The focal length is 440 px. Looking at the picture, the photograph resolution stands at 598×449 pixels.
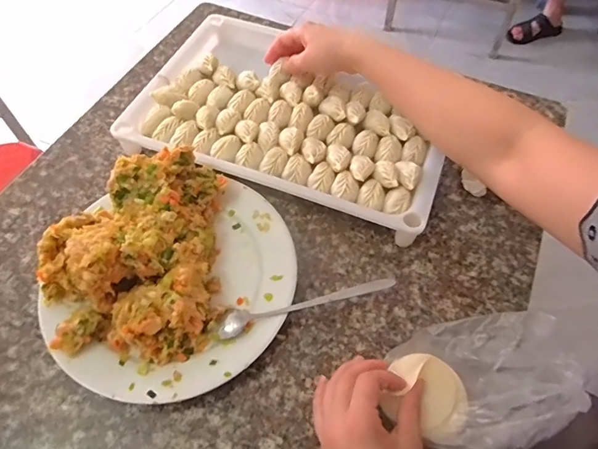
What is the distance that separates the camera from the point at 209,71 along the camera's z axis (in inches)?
22.98

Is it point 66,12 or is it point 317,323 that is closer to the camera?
point 317,323

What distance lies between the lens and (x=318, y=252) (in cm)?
48.1

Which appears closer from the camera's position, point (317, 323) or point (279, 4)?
point (317, 323)

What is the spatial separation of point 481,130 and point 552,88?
1.679 m

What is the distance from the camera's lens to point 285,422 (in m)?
0.389

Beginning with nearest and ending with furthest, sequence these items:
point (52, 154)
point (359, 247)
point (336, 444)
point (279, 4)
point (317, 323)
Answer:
point (336, 444) < point (317, 323) < point (359, 247) < point (52, 154) < point (279, 4)

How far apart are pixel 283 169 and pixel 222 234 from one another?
0.330ft

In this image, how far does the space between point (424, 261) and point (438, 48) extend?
1670mm

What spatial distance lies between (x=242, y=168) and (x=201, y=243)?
10.5 cm

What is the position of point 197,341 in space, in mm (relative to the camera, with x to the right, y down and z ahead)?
(-96, 111, 410)

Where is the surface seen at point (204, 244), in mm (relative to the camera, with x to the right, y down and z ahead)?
(-95, 20, 439)

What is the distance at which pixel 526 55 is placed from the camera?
180.0cm

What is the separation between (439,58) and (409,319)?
171.3cm

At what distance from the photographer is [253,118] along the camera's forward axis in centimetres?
54.1

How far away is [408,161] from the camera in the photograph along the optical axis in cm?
49.8

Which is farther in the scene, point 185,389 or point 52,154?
point 52,154

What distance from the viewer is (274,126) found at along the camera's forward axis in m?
0.525

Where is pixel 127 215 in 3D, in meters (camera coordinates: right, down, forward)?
(-0.168, -0.009, 0.427)

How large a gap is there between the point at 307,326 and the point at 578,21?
212.8 centimetres

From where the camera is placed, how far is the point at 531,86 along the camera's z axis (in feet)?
5.921

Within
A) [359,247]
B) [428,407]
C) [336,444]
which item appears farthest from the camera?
[359,247]

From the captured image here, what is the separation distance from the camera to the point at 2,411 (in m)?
0.392
